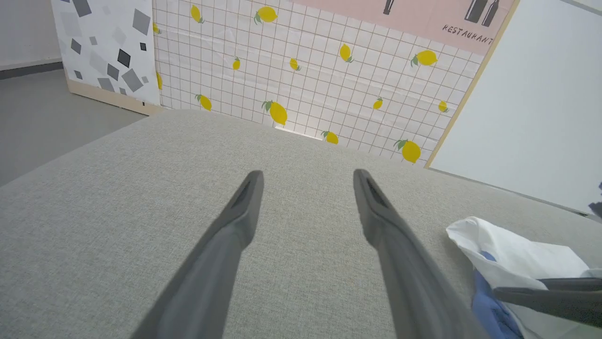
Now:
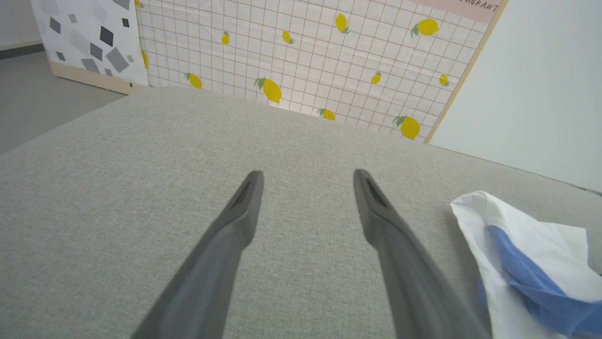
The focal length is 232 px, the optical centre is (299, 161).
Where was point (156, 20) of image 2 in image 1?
[172, 45]
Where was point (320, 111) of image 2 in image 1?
[324, 133]
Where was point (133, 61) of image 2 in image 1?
[147, 82]
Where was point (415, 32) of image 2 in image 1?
[415, 62]
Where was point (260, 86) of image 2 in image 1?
[267, 109]
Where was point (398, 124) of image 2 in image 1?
[399, 147]
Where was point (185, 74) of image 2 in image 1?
[196, 95]
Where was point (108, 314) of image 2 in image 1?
[136, 321]
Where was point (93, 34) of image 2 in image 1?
[111, 56]
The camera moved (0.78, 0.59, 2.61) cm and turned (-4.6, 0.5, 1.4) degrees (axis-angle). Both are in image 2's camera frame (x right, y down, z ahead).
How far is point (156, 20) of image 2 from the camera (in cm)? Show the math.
Match in image 1: (172, 45)
Lens distortion: small
Without the rotation = (172, 45) rotated by (4.6, -0.5, -1.4) degrees = (160, 23)
Disparity in x = 160 − 156 = 4 px, too small to triangulate
Depth ≈ 90.0 cm
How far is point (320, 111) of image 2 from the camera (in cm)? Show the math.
Match in image 1: (324, 133)
Lens distortion: small
Without the rotation = (324, 133) rotated by (4.6, -0.5, -1.4) degrees = (321, 113)
Disparity in y = 113 − 111 = 2 px, too small to triangulate
Depth ≈ 99.9 cm
